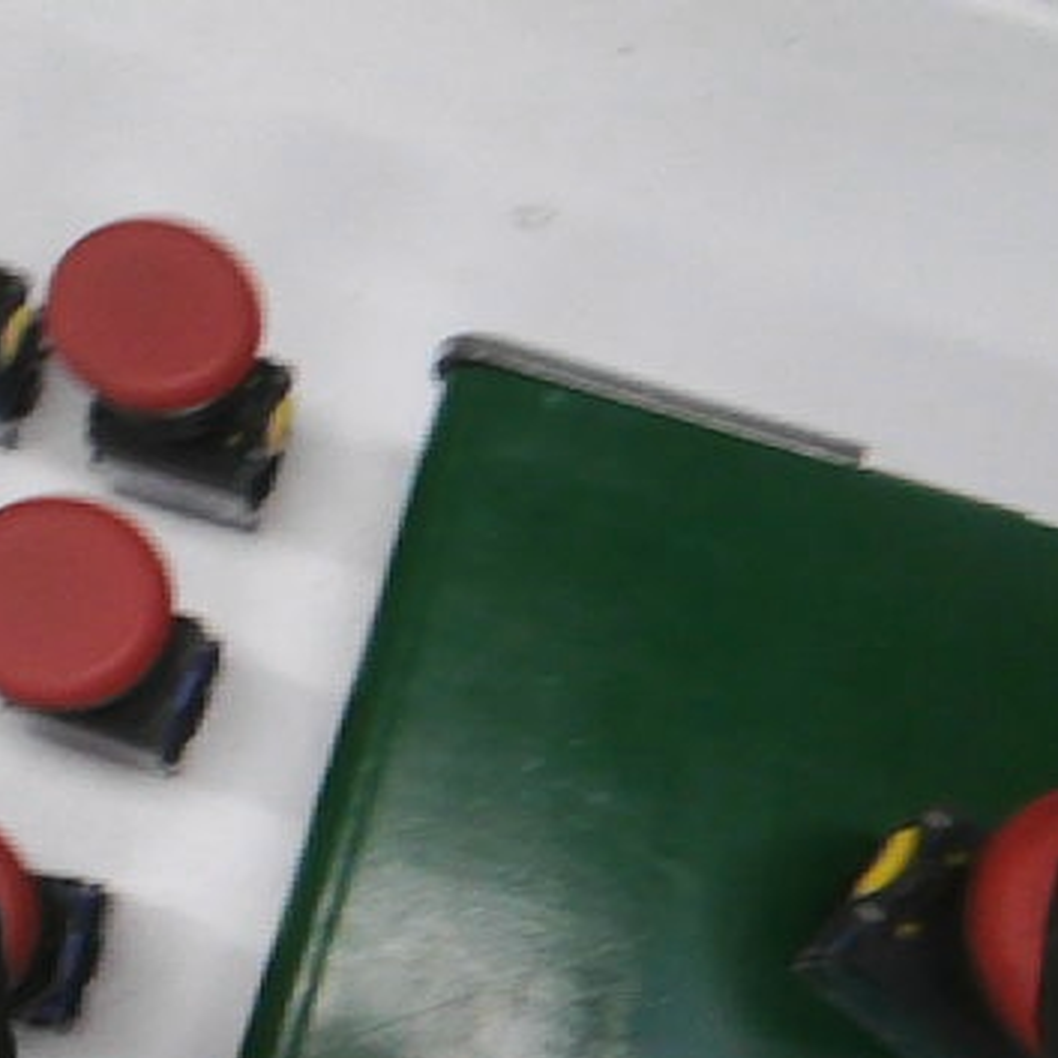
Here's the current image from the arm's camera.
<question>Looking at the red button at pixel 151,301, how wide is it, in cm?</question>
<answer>That'd be about 3.7 centimetres.</answer>
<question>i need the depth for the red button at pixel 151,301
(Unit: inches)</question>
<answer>It's roughly 10.3 inches from the lens.</answer>
